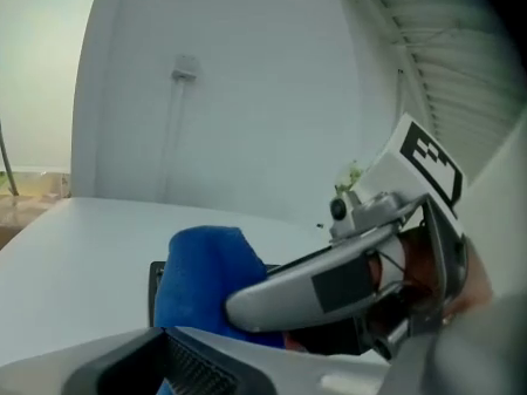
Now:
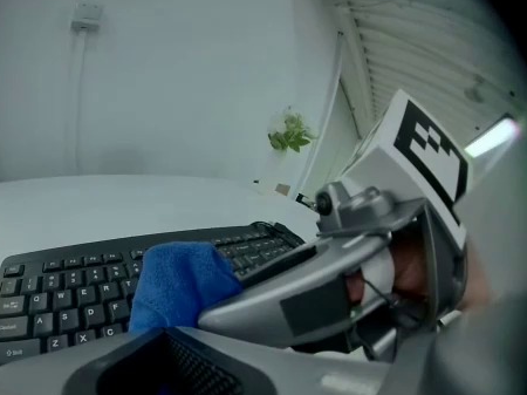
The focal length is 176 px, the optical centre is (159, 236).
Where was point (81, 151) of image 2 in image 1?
[171, 183]
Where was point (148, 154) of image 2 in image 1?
[225, 192]
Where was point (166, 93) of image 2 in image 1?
[247, 140]
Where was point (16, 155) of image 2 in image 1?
[118, 177]
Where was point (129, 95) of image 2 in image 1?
[216, 140]
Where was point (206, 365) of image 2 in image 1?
on the gripper
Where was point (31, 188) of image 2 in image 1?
[135, 208]
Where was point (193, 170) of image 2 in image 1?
[262, 210]
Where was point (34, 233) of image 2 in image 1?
[157, 247]
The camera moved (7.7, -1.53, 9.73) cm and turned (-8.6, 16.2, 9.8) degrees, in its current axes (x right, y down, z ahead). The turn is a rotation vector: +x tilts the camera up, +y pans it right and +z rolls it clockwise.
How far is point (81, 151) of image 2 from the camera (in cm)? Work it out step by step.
Match in image 1: (171, 183)
Lens distortion: too large to triangulate
Depth ~ 53.3 cm
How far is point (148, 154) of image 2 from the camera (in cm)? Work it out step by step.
Match in image 1: (225, 192)
Lens distortion: too large to triangulate
Depth ~ 64.6 cm
